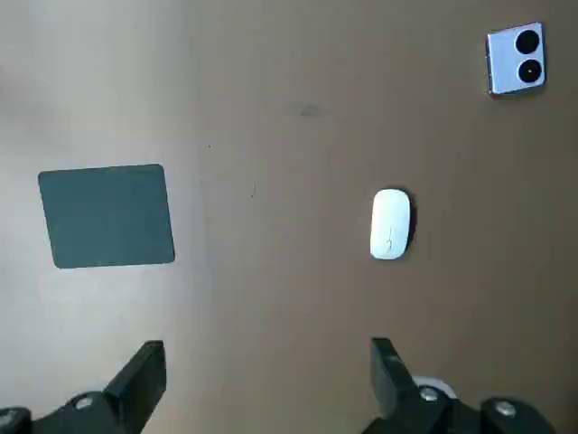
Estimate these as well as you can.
**distance gripper fingertips→the mouse located at (392, 203)? Give it in centimetres. Round it. Spell it out.**
Forty-two centimetres

